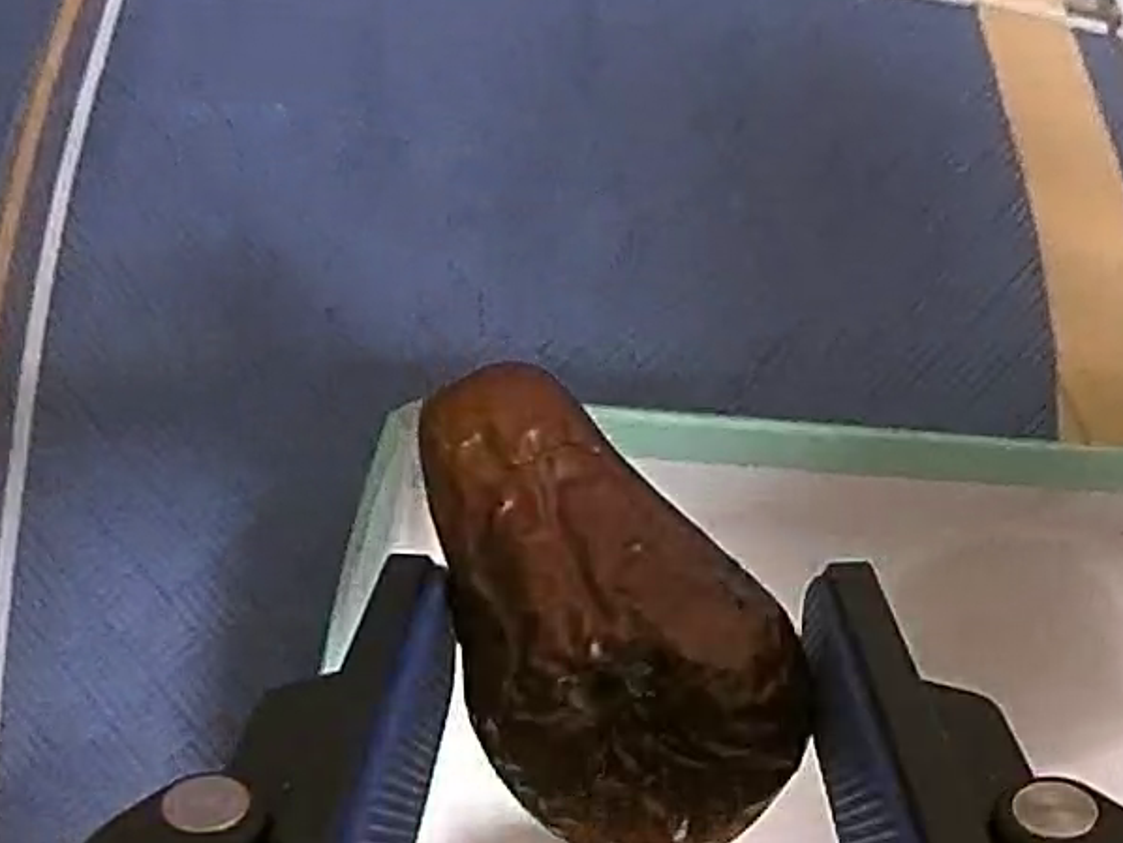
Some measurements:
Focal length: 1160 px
breadth of the dark brown pear-shaped fruit @ (x=631, y=678): 2.9 centimeters
